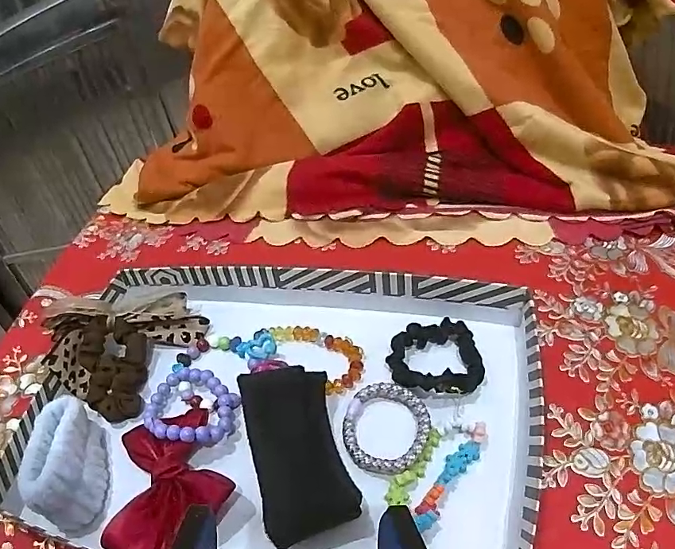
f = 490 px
How much distance separates the camera from pixel column 389, row 295? Round it.
Answer:
Approx. 35 cm.
How much distance separates the camera from pixel column 360, row 29? Round it.
Answer:
Approx. 49 cm.
How much distance separates the camera from pixel column 288, row 91? Round it.
Answer:
Approx. 51 cm.
How much distance separates the camera from pixel column 495, row 365? Round it.
Answer:
Approx. 31 cm.
